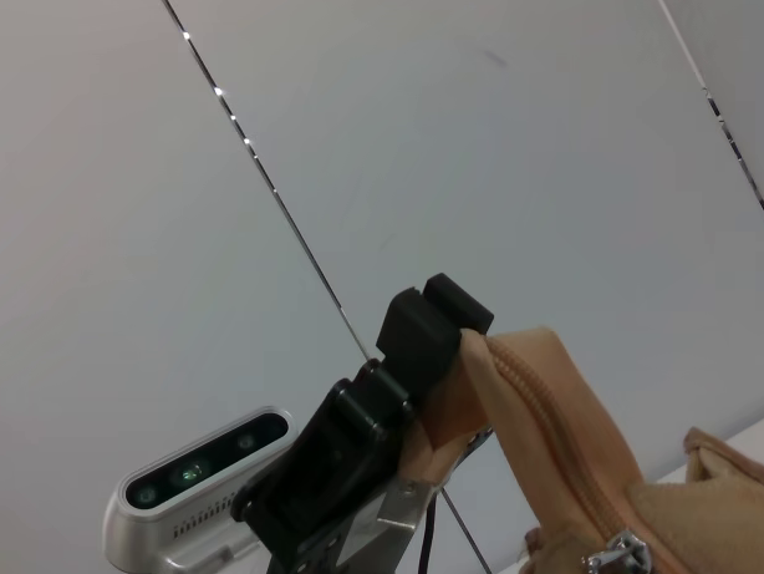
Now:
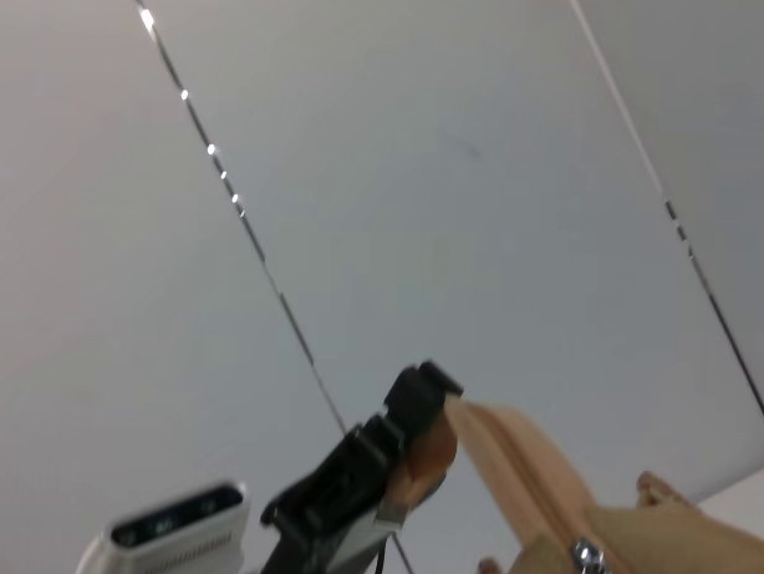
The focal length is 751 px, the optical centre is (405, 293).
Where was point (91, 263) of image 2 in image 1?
[99, 216]
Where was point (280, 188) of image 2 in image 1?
[289, 120]
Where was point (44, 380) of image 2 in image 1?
[64, 340]
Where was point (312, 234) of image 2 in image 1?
[327, 168]
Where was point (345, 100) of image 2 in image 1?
[350, 17]
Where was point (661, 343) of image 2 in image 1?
[709, 256]
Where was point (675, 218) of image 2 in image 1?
[718, 113]
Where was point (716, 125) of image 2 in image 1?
[763, 9]
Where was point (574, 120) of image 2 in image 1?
[603, 17]
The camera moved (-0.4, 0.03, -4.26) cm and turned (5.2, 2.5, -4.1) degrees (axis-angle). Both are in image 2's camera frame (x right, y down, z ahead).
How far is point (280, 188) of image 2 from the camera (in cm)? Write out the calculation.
Same point in image 1: (289, 120)
Lens distortion: small
With the camera's turn undone = (289, 120) rotated by (-5.2, -2.5, 4.1) degrees = (268, 181)
Disparity in x = 268 - 280 = -12 px
Pixels from centre = 268 - 405 = -137 px
Depth = (focal length * move right - pixels from centre * move ahead) / disparity = (751 * (-0.4) - (-137) * (-4.26)) / (-12) = (-300.4 - 583.62) / (-12) = -884.02 / (-12) = 73.7 cm
